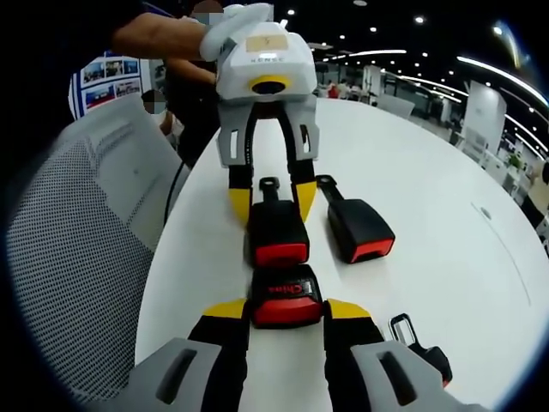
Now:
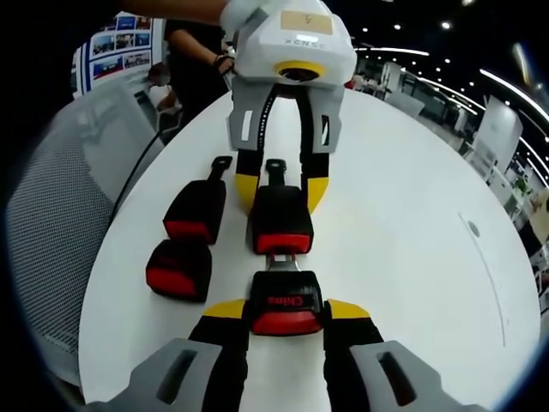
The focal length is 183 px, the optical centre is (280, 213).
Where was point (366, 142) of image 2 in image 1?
[383, 151]
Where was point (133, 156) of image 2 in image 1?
[160, 182]
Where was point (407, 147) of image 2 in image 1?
[414, 150]
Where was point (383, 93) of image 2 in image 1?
[367, 97]
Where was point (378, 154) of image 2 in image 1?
[397, 161]
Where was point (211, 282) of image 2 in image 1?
hidden
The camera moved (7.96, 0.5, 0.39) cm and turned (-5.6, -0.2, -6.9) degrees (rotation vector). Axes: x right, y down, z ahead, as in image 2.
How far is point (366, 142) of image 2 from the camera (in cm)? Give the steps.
Match in image 1: (383, 151)
Lens distortion: too large to triangulate
Depth by eye: about 36.9 cm
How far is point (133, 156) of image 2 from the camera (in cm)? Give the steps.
Match in image 1: (160, 182)
Lens distortion: too large to triangulate
Depth by eye: about 23.7 cm
